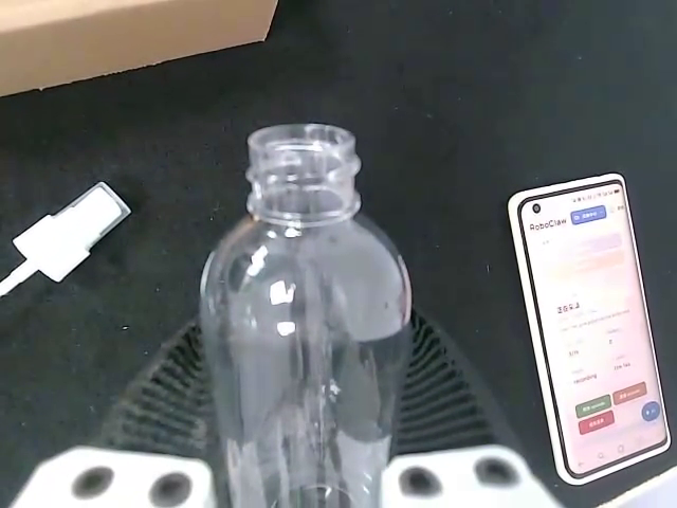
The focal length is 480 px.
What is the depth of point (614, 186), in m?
0.279
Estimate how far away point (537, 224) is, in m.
0.265
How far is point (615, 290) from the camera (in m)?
0.275
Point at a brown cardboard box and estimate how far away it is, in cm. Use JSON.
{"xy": [55, 41], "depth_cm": 16.5}
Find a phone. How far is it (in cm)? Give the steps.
Pixel: (572, 227)
Edges: (564, 183), (616, 470)
Apparent span = √((616 − 564)² + (470 − 183)²) = 292 px
True span ≈ 16.7 cm
Distance = focal length × true span / apparent span = 480 × 16.7 / 292 = 27.5 cm
